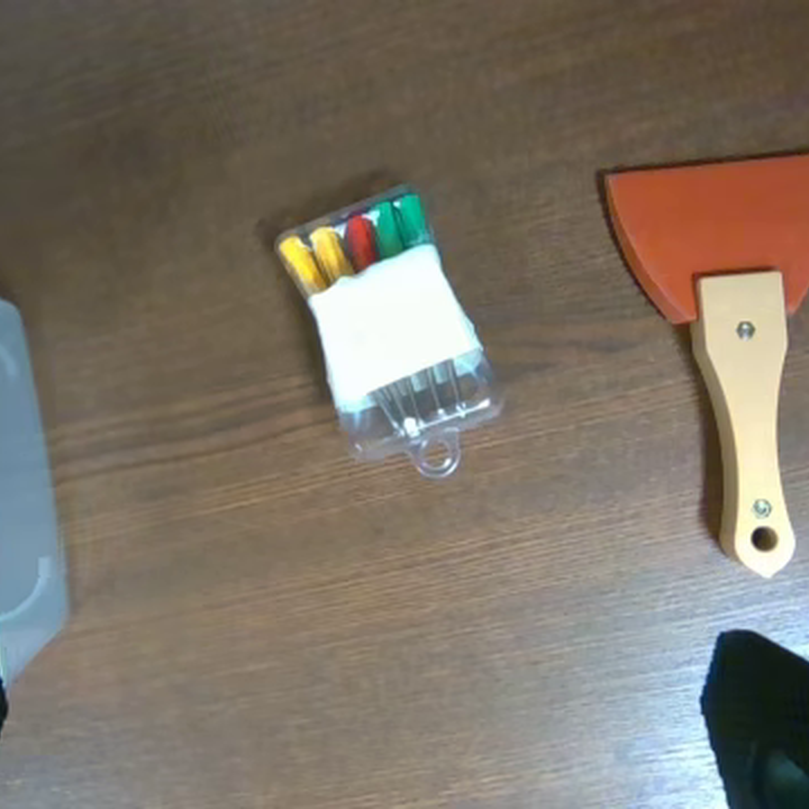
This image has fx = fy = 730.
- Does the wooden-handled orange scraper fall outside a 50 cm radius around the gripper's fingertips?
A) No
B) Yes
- A
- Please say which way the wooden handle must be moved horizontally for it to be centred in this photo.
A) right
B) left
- B
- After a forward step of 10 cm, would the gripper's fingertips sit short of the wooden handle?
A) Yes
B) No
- A
